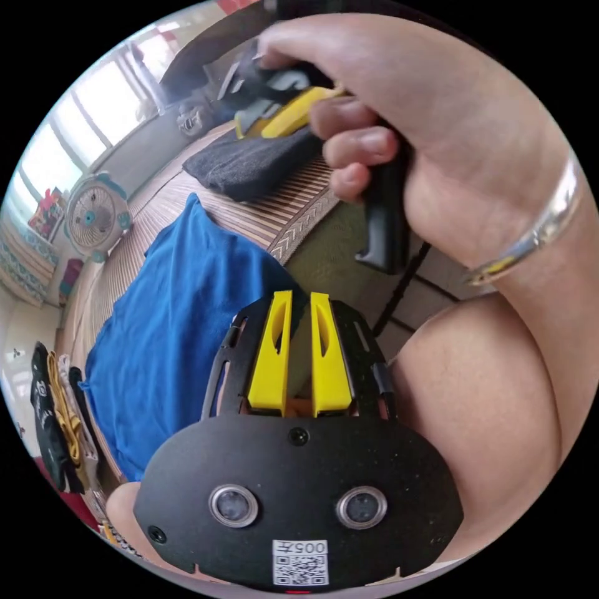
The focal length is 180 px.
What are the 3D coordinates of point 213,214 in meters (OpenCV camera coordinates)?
(-0.139, -0.135, 0.228)

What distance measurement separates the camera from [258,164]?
0.199 metres

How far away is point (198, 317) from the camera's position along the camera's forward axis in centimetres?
16.9

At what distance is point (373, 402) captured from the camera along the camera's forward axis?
0.061 metres

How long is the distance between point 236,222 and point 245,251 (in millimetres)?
61

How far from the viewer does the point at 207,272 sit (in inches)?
6.95

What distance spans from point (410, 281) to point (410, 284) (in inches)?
0.50

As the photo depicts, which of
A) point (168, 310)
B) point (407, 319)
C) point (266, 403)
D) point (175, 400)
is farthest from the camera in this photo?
point (407, 319)

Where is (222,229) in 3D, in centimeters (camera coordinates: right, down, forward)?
(-10.3, -9.3, 19.6)

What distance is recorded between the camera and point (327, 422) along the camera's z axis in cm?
5.0

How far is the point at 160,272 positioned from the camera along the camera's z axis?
219 mm

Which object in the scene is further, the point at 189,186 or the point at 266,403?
the point at 189,186

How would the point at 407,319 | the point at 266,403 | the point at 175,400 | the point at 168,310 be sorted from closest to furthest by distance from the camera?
the point at 266,403 < the point at 175,400 < the point at 168,310 < the point at 407,319

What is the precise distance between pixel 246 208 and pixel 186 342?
0.605 ft

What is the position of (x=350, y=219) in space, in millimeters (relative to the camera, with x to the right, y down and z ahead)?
(62, -111, 212)

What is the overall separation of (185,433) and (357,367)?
7.5 cm

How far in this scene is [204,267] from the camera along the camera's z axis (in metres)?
0.181

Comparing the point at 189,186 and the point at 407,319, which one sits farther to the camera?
the point at 407,319

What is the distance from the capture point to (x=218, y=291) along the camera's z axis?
166mm

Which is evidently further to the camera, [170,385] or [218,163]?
[218,163]

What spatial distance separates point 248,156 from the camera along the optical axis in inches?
8.15

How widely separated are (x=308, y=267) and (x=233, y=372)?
149 millimetres

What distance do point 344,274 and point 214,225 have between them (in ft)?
0.604
